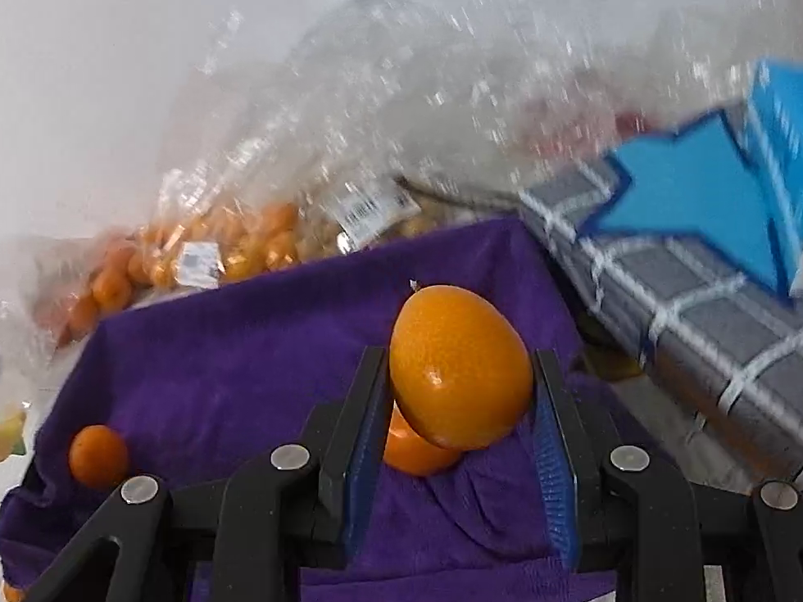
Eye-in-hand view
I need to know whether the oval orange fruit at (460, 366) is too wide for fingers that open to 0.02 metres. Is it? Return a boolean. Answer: true
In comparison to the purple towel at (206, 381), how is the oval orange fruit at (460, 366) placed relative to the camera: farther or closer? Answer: closer
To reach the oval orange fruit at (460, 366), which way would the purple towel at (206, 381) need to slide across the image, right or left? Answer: right
